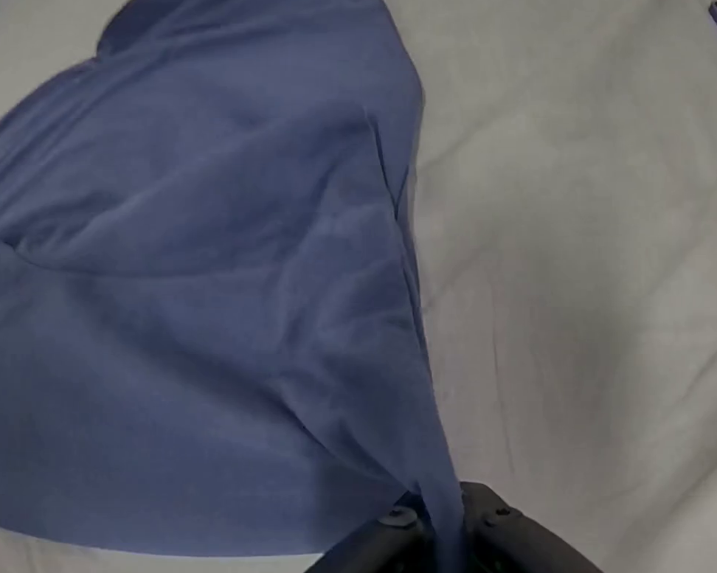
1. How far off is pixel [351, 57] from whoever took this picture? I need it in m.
I'd say 0.205 m.
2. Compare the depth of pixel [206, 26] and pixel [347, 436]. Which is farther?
pixel [206, 26]
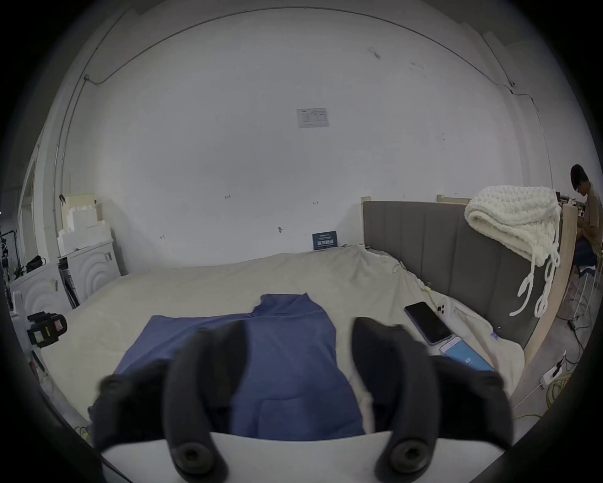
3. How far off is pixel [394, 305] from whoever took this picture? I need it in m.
I'd say 0.483 m.
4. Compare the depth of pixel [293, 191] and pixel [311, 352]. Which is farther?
pixel [293, 191]
